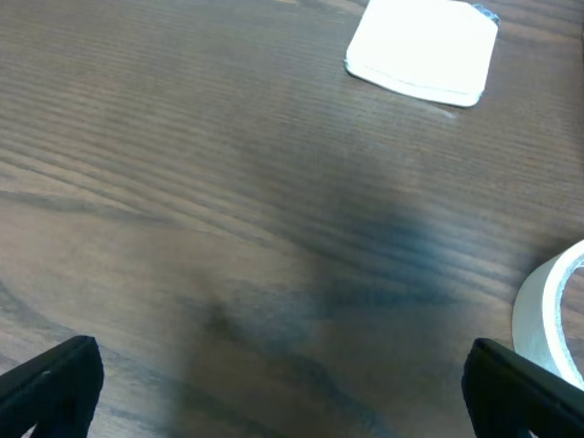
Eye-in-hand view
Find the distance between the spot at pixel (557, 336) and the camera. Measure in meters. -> 0.150 m
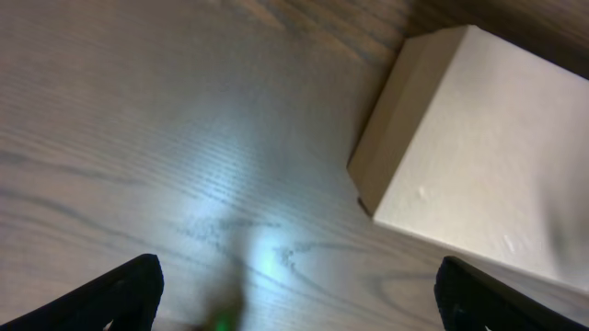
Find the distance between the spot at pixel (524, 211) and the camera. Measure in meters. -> 0.209 m
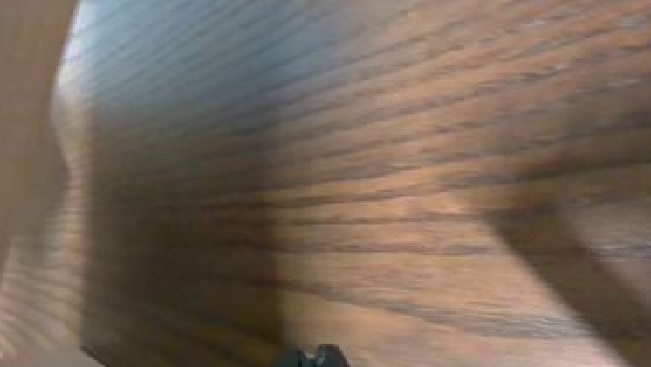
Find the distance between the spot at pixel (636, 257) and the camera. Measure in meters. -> 0.102 m
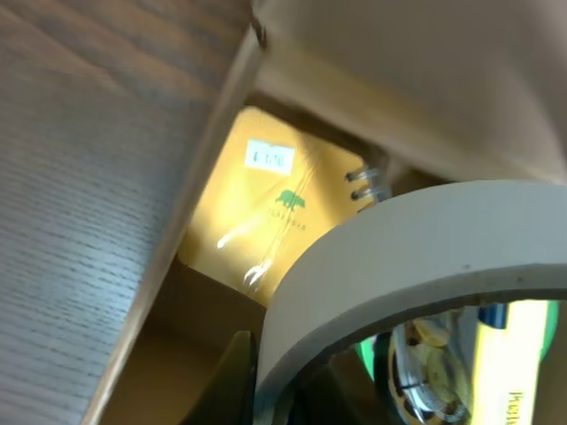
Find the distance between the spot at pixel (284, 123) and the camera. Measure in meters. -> 0.195 m
